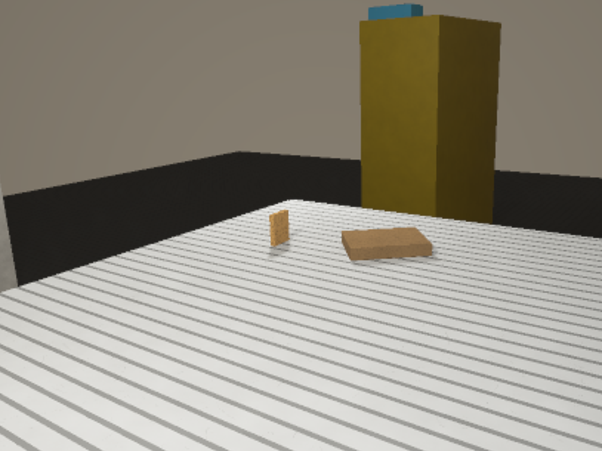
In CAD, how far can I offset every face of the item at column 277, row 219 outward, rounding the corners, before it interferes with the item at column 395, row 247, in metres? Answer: 0.09
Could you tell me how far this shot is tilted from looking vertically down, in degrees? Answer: 75
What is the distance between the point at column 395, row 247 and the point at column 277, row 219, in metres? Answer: 0.20
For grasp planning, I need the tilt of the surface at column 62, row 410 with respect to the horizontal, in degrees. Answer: 0
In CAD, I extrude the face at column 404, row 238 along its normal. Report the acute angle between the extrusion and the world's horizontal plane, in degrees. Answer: 89
